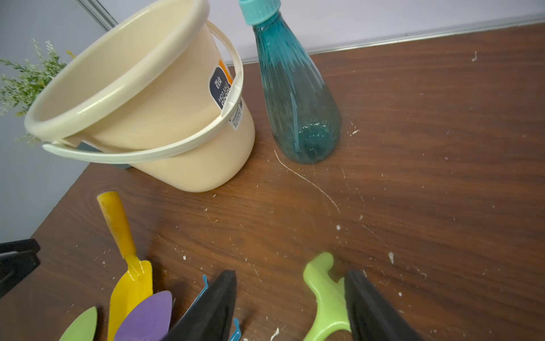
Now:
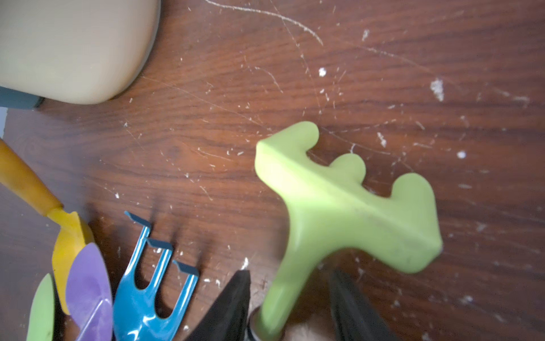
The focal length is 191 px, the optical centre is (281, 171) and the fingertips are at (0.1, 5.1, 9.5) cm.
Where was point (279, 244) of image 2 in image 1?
[301, 323]
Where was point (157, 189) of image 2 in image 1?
[220, 262]
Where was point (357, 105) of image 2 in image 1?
[354, 251]
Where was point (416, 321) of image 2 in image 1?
out of view
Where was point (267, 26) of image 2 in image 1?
[312, 191]
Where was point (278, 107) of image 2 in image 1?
[312, 237]
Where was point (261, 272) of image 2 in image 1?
[287, 340]
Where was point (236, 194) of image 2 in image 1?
[278, 281]
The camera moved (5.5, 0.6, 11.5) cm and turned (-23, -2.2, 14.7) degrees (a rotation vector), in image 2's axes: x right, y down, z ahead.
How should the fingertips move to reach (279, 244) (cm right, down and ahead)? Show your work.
In image 1: (301, 323)
Lens distortion: small
Corrected for the turn = (301, 323) rotated by (23, 2.2, -14.7) degrees = (327, 217)
Shift in x = 327 − 279 = 48 px
Pixels from centre = 327 − 281 = 46 px
Depth = (focal length × move right − pixels from centre × move ahead) ÷ shift = (191 × 5.5 − 46 × 11.5) ÷ 48 = (1050.5 − 529) ÷ 48 = 521.5 ÷ 48 = 10.9 cm
Right of the camera ≈ -0.1 cm
Down from the camera ≈ 3.9 cm
From the fingertips = (right, down, depth) − fingertips = (-0.1, 3.9, 10.9) − (0.1, 5.1, 9.5) = (-0.2, -1.2, 1.4) cm
Between the fingers? no
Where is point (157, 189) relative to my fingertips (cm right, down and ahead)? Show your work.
In image 1: (220, 262)
Lens distortion: small
Corrected for the turn = (220, 262) rotated by (23, 2.2, -14.7) degrees = (247, 189)
Shift in x = 247 − 157 = 90 px
Pixels from centre = 247 − 281 = -34 px
Depth = (focal length × move right − pixels from centre × move ahead) ÷ shift = (191 × 5.5 − (-34) × 11.5) ÷ 90 = (1050.5 − (-391)) ÷ 90 = 1441.5 ÷ 90 = 16.0 cm
Right of the camera = (x − centre x) × depth ÷ focal length = (157 − 281) × 16.0 ÷ 191 = -10.4 cm
Down from the camera = (y − centre y) × depth ÷ focal length = (189 − 171) × 16.0 ÷ 191 = 1.5 cm
From the fingertips = (right, down, depth) − fingertips = (-10.4, 1.5, 16.0) − (0.1, 5.1, 9.5) = (-10.5, -3.6, 6.5) cm
Between the fingers? no
